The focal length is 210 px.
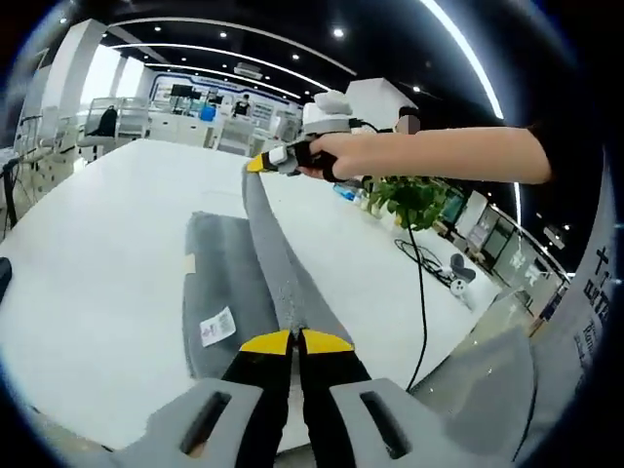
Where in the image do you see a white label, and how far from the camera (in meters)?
(216, 328), 0.206 meters

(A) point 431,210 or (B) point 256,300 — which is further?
(A) point 431,210

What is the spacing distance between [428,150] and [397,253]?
0.553m

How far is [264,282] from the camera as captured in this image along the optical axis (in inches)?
12.03

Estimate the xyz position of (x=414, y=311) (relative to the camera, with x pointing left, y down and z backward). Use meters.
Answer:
(-0.247, 0.166, -0.395)

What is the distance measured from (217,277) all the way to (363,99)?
13.407 feet

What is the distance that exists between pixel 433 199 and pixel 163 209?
0.936 metres

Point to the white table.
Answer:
(97, 253)

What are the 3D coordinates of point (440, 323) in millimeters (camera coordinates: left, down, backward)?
(-327, 207, -388)

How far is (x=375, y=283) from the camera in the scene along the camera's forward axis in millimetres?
437

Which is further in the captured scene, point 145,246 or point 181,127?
point 181,127

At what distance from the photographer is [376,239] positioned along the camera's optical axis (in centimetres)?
69.9

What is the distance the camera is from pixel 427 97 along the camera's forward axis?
104.70 inches

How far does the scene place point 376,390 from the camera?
0.052 m

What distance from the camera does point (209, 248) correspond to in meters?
0.319

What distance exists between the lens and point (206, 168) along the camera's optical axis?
2.176ft

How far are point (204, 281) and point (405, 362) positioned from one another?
0.330 m

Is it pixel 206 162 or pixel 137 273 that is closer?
pixel 137 273

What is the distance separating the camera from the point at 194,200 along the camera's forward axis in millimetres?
435
